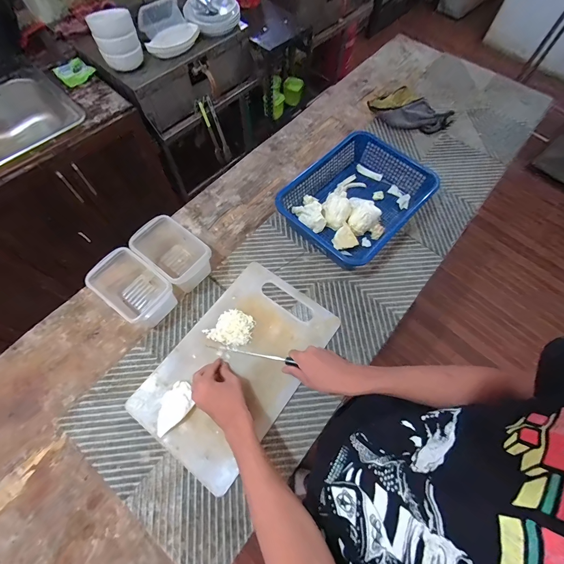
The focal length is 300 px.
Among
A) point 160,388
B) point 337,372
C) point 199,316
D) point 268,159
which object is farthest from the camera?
point 268,159

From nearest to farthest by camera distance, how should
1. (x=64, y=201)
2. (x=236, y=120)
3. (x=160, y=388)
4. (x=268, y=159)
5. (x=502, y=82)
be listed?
(x=160, y=388)
(x=268, y=159)
(x=502, y=82)
(x=64, y=201)
(x=236, y=120)

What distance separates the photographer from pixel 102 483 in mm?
532

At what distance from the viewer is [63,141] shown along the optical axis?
984 millimetres

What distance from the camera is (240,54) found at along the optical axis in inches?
47.78

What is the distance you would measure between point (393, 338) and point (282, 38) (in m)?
1.45

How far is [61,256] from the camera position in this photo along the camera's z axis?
1.25 m

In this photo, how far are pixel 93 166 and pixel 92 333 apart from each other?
73.0cm

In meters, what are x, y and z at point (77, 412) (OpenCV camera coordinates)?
(-0.391, 0.250, 0.569)

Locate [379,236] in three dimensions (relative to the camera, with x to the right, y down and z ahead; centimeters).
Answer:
(23.8, -11.0, 72.3)

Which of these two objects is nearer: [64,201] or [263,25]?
[64,201]

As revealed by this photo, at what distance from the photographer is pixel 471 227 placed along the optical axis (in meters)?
1.86

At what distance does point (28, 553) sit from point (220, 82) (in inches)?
58.34

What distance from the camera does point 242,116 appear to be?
1.49 metres

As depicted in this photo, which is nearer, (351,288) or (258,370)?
(258,370)

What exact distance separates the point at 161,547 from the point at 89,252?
1.20 metres

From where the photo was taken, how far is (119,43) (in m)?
1.02

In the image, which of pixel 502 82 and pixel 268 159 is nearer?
pixel 268 159

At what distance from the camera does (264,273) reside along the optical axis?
0.69 m

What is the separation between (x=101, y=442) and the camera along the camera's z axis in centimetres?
54.8

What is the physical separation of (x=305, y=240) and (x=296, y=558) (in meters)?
0.57

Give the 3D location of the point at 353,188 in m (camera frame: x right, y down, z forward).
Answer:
(0.188, -0.248, 0.787)

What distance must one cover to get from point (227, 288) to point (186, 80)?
3.193 feet
